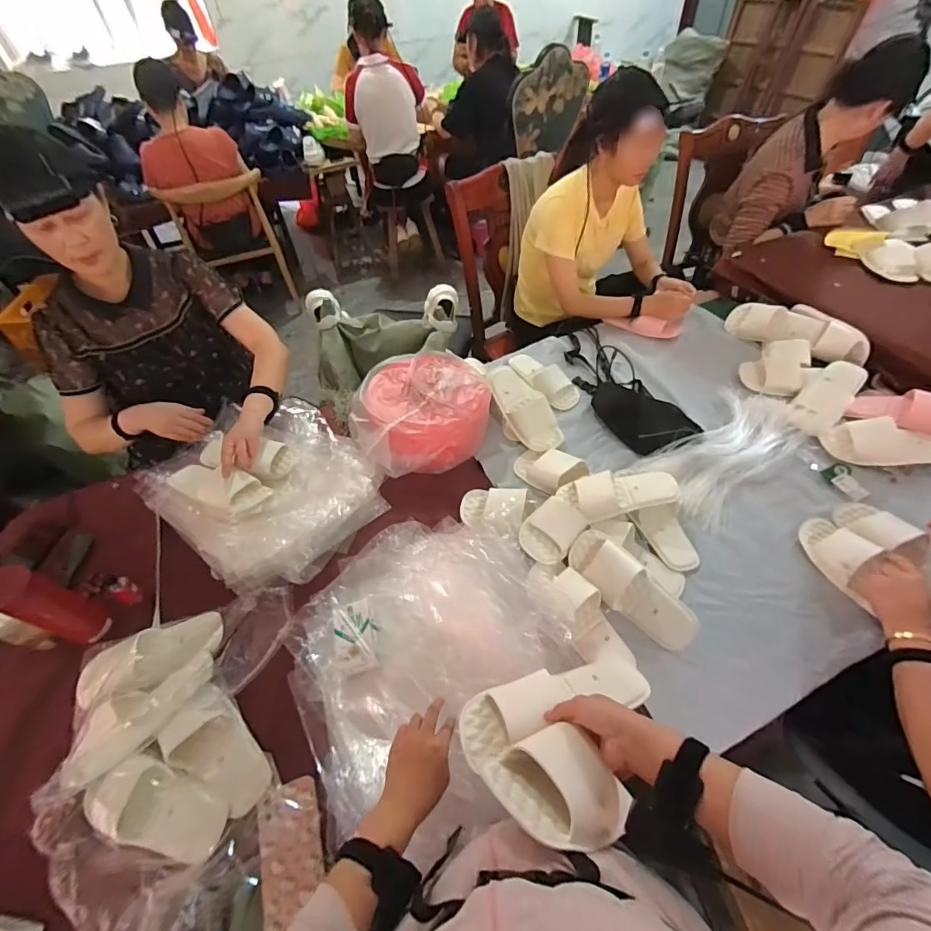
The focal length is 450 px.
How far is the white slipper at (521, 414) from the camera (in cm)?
105.6
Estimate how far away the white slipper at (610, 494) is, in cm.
88.4
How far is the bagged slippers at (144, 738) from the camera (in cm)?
67.8
